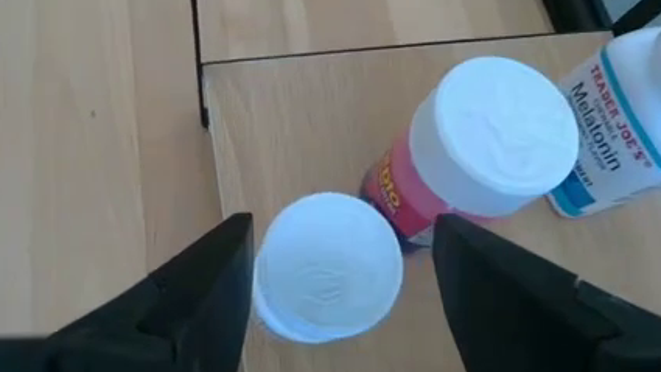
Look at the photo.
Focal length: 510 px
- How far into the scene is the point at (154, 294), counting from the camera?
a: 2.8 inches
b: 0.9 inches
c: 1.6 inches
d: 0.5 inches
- a
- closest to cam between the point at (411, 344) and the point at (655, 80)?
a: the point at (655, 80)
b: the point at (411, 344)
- a
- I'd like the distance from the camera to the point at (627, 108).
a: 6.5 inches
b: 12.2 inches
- a
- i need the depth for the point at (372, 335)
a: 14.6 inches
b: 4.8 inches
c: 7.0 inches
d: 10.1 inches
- c
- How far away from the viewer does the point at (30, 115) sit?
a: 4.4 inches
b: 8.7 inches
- b
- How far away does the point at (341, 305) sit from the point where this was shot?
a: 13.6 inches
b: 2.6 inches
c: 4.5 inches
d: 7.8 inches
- c
